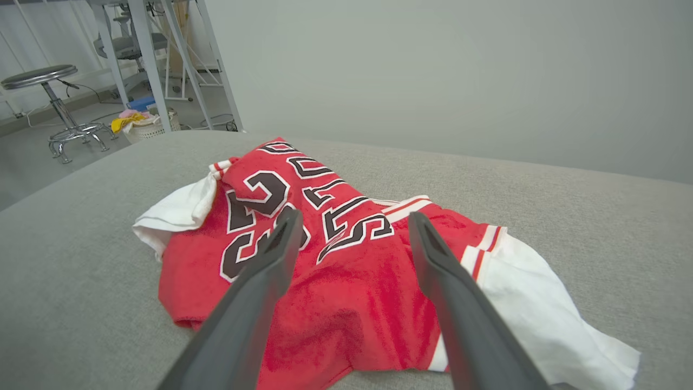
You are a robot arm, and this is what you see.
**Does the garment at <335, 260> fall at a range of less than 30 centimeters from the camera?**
Yes.

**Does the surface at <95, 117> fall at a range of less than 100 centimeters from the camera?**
No.

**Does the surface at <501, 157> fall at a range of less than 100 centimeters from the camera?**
Yes.

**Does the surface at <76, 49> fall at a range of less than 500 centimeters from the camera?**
Yes.

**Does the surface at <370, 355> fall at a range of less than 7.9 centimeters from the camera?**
No.

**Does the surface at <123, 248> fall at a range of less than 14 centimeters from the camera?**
No.

